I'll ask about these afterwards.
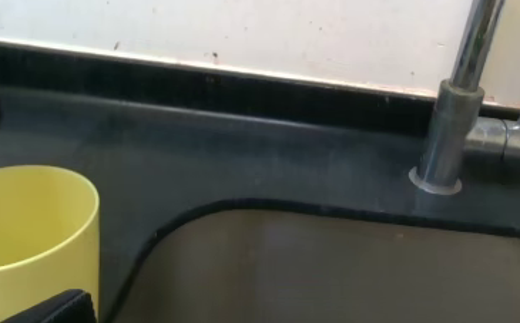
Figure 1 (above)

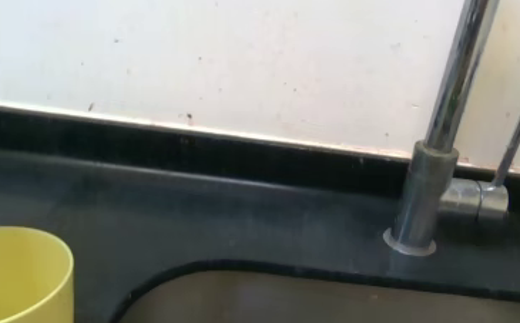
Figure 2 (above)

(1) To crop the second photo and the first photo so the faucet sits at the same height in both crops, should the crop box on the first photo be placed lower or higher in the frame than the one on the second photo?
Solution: Higher
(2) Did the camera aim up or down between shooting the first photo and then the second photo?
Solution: Up
